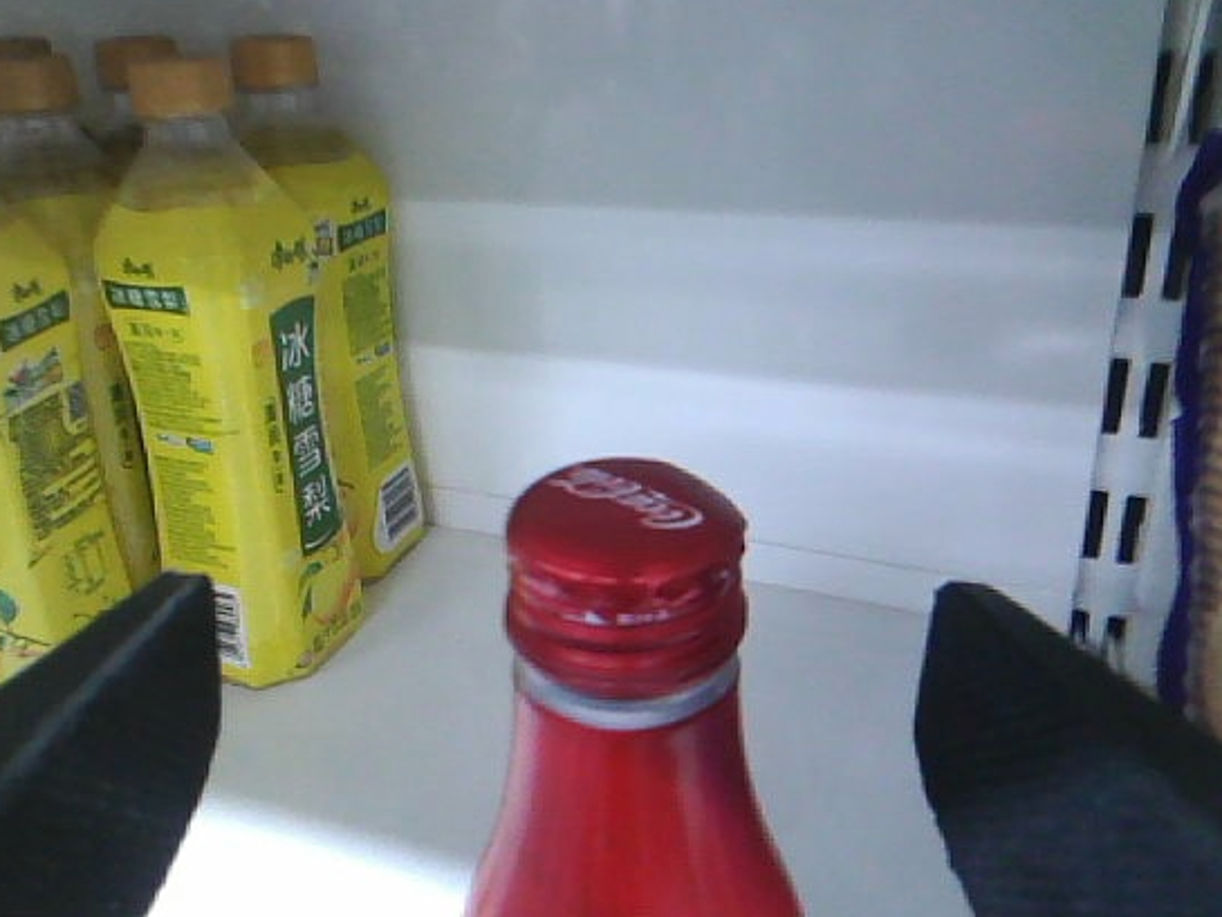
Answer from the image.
The length of the yellow label at (209, 288) is what? Tell me briefly.
=> Probably 16.5 cm.
Could you tell me whether the yellow label at (209, 288) would fit into a gap 10 cm wide? (Y/N)
=> Y
